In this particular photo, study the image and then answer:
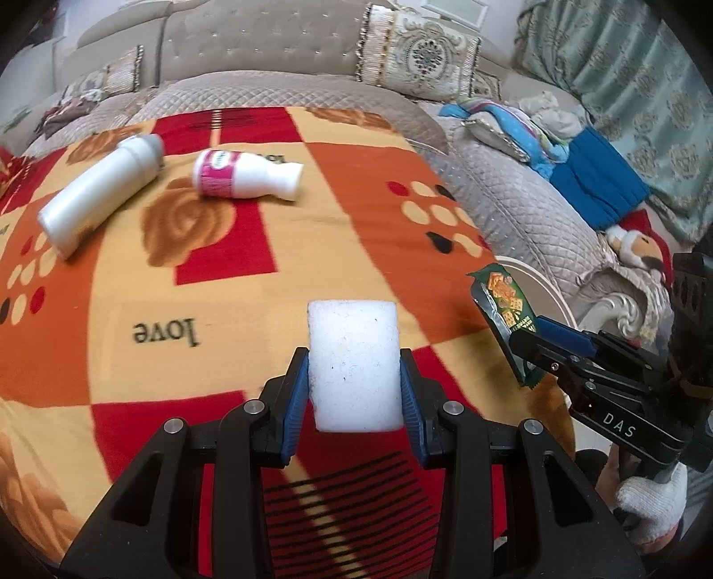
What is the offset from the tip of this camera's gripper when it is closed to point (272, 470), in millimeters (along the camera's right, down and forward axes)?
(-48, 72, 3)

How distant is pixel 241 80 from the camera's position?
843 mm

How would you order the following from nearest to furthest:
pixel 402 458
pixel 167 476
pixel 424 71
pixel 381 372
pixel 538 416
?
pixel 167 476
pixel 381 372
pixel 402 458
pixel 538 416
pixel 424 71

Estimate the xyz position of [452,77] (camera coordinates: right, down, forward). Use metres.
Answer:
(0.558, -1.190, 1.111)

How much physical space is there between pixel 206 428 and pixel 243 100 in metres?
1.076

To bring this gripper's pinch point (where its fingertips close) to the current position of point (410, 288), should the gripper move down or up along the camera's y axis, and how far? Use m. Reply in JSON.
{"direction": "up", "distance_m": 0.037}

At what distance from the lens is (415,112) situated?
3.172 feet

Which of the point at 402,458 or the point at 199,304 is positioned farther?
the point at 199,304

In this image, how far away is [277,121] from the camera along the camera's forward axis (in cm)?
39.1

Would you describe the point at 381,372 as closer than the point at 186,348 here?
Yes

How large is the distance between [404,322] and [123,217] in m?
0.308

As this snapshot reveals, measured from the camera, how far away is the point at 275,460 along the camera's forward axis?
0.062 metres

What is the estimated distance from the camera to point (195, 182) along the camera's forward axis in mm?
224

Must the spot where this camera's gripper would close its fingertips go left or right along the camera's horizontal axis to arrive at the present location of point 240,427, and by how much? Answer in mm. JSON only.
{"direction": "left", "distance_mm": 31}

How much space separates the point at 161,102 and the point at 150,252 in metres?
1.019

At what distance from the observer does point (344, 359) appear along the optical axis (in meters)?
0.108

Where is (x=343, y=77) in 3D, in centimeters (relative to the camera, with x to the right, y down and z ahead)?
(-4.9, -113.6, 113.4)

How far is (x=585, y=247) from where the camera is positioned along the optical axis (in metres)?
0.627

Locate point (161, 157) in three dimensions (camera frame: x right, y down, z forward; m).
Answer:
(-0.224, -0.156, 0.236)

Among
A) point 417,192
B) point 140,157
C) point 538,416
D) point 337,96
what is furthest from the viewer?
point 337,96

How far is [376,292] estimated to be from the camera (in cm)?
22.4

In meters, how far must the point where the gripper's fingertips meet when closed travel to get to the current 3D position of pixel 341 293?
0.093

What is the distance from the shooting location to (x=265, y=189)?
243 mm

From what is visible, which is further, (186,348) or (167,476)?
(186,348)

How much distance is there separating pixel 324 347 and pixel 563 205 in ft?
3.450

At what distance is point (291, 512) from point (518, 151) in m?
1.189

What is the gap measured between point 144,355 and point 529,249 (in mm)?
937
